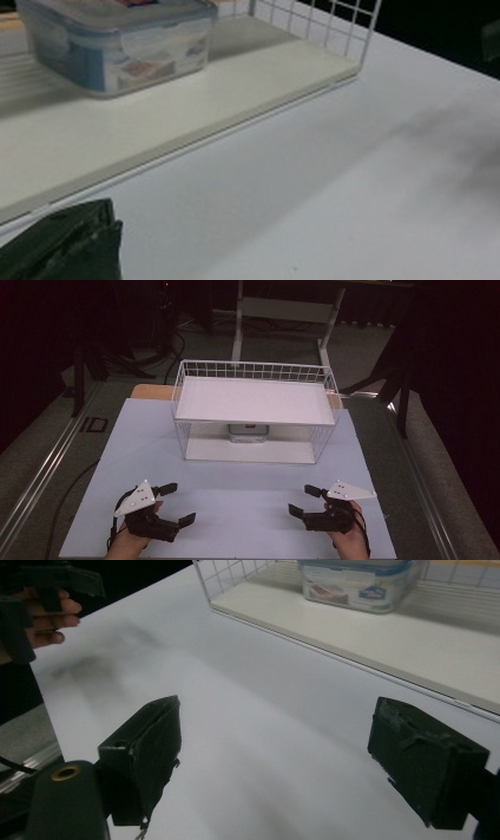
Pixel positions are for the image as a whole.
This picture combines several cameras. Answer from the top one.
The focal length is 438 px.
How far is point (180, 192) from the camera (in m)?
0.262
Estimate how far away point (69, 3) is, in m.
0.289
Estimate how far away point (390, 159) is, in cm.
33.7
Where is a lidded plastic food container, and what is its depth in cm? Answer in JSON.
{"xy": [116, 29], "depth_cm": 27.3}
